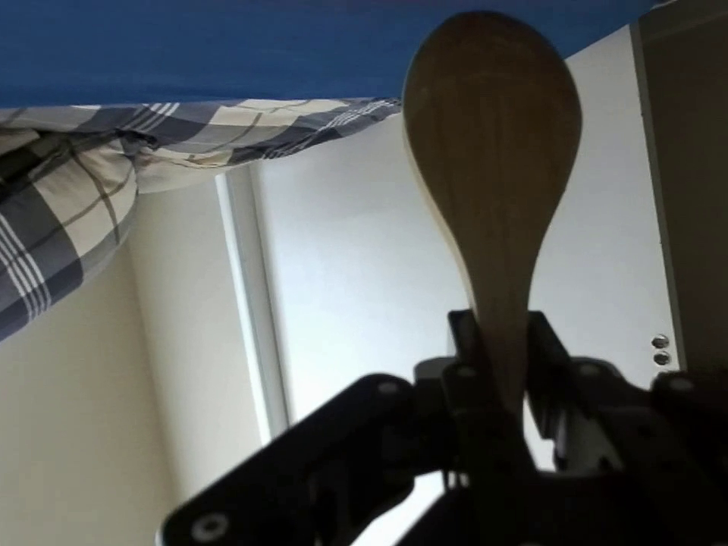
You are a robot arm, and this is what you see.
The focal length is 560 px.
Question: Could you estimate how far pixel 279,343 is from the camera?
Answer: about 139.2 centimeters

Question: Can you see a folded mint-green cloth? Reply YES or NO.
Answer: NO

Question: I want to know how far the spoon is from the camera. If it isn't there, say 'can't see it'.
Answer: about 15.9 centimeters

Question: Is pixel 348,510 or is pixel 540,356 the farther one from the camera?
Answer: pixel 540,356

